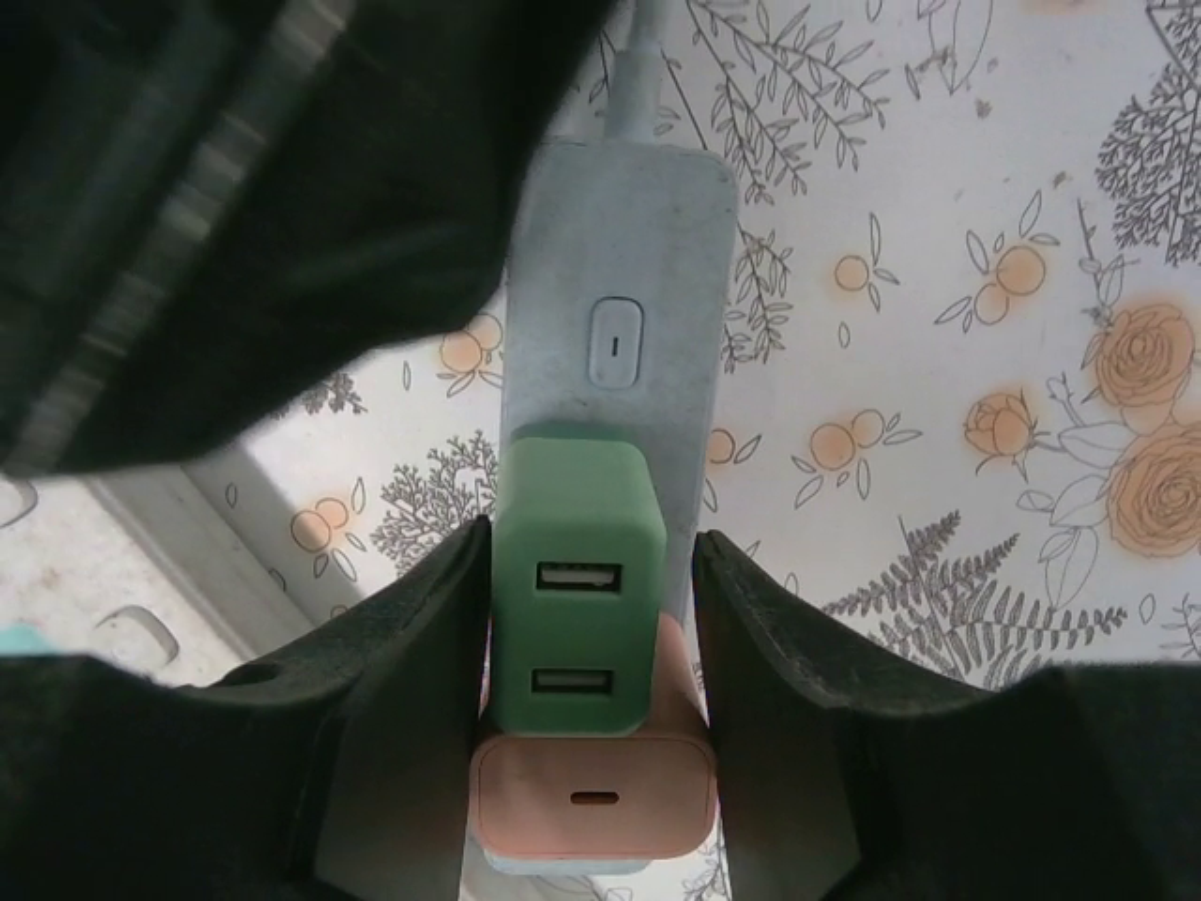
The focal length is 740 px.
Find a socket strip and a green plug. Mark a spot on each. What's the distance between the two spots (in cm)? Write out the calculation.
Socket strip: pixel (620, 244), depth: about 13.9 cm
Green plug: pixel (577, 584), depth: about 11.4 cm
Gap across the image: about 6.0 cm
Depth gap = 13.9 - 11.4 = 2.5 cm
Distance = sqrt(gap across the image^2 + depth gap^2) = sqrt(6.0^2 + 2.5^2) = 6.5 cm
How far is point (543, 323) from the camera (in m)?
0.14
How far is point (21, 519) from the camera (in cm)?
14.7
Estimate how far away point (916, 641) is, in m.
0.21
